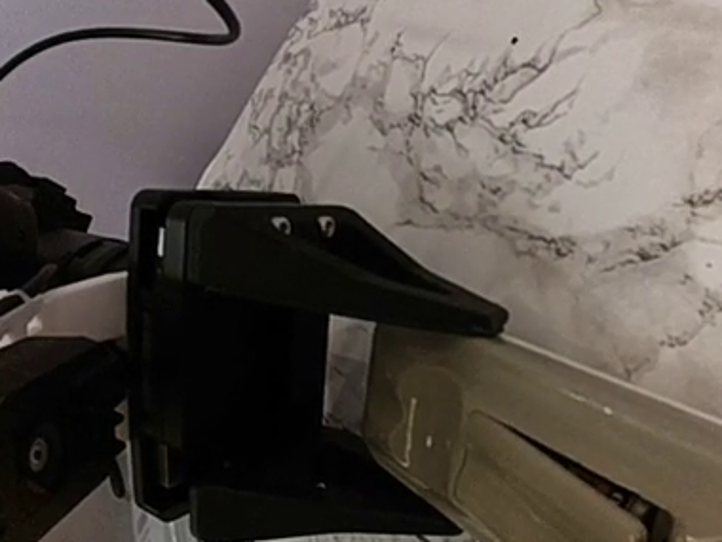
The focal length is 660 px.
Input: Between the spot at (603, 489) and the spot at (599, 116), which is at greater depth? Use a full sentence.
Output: Seen from the camera, of the spot at (603, 489) and the spot at (599, 116) the further one is the spot at (599, 116).
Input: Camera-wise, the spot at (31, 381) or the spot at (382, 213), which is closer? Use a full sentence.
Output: In the comparison between the spot at (31, 381) and the spot at (382, 213), the closer to the camera is the spot at (31, 381).
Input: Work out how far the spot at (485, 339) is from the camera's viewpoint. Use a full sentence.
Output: The spot at (485, 339) appears at a camera distance of 15.0 cm.
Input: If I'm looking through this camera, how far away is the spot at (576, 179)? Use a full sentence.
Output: The spot at (576, 179) appears at a camera distance of 18.9 cm.
